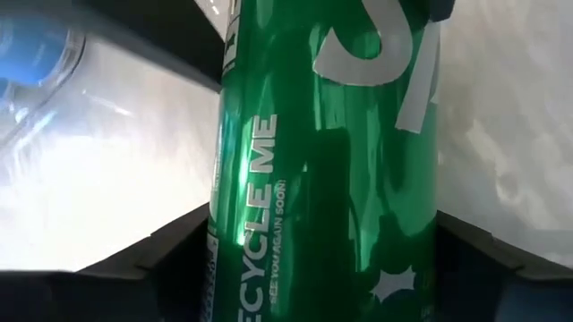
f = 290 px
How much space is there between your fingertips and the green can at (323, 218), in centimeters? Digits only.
4.8
